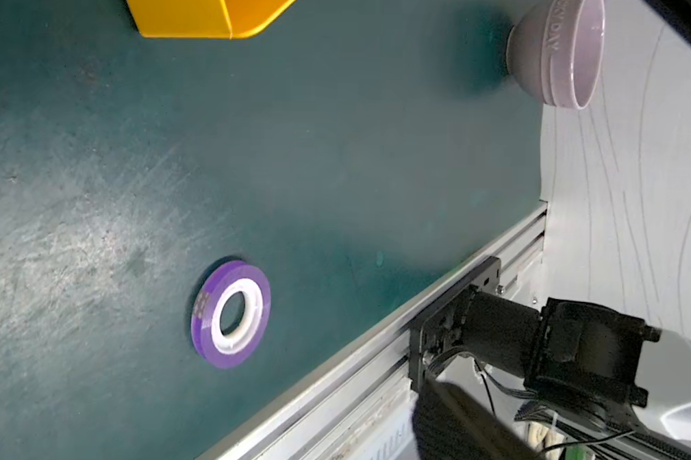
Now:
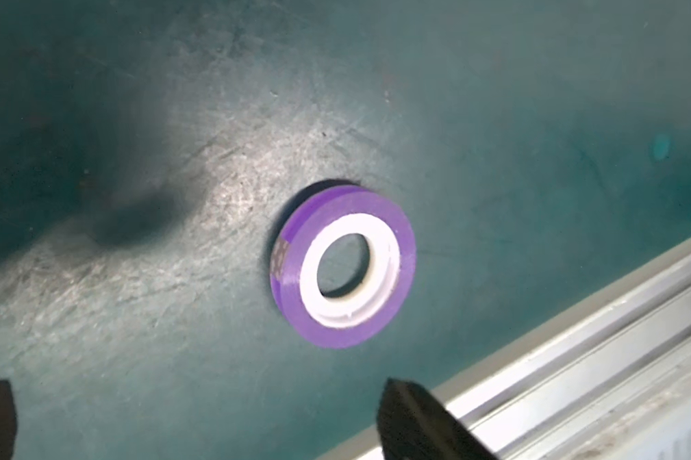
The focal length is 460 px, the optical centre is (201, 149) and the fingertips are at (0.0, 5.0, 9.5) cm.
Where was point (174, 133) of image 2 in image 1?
[157, 216]
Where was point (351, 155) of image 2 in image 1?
[243, 242]
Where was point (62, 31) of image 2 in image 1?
[115, 141]
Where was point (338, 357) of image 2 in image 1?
[219, 379]
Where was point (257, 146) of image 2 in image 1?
[196, 230]
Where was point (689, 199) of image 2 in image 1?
[389, 291]
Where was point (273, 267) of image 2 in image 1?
[196, 310]
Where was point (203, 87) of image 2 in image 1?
[177, 190]
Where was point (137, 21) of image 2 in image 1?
[154, 143]
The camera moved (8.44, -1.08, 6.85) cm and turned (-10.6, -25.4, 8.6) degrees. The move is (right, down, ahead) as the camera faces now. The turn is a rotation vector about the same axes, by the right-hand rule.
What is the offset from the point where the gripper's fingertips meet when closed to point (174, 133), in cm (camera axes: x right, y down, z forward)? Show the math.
Same point in image 1: (157, 216)
Lens distortion: small
With the camera's turn undone = (157, 216) rotated by (10.6, 25.4, -8.6) degrees = (372, 121)
Parallax in x = 372 - 174 = 198 px
Pixels from centre = 372 - 201 = 171 px
Depth = (focal length · move right - pixels from centre · move ahead) / parallax = (460 · 8.44 - 171 · 6.85) / 198 = (3882.4 - 1171.35) / 198 = 2711.05 / 198 = 13.7 cm
Right of the camera = (x - centre x) · depth / focal length = (174 - 201) · 13.7 / 460 = -0.8 cm
Down from the camera = (y - centre y) · depth / focal length = (133 - 149) · 13.7 / 460 = -0.5 cm
From the fingertips = (right, down, depth) - fingertips = (-0.8, -0.5, 13.7) - (0.0, 5.0, 9.5) = (-0.8, -5.5, 4.2) cm
Would the fingertips close on that exact spot? no
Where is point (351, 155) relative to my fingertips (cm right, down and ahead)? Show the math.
Same point in image 1: (243, 242)
Lens distortion: small
With the camera's turn undone = (243, 242) rotated by (10.6, 25.4, -8.6) degrees = (479, 137)
Parallax in x = 479 - 351 = 128 px
Pixels from centre = 479 - 201 = 278 px
Depth = (focal length · move right - pixels from centre · move ahead) / parallax = (460 · 8.44 - 278 · 6.85) / 128 = (3882.4 - 1904.3) / 128 = 1978.1 / 128 = 15.5 cm
Right of the camera = (x - centre x) · depth / focal length = (351 - 201) · 15.5 / 460 = 5.1 cm
Down from the camera = (y - centre y) · depth / focal length = (155 - 149) · 15.5 / 460 = 0.2 cm
From the fingertips = (right, down, depth) - fingertips = (5.1, 0.2, 15.5) - (0.0, 5.0, 9.5) = (5.1, -4.8, 6.0) cm
Would the fingertips close on that exact spot? no
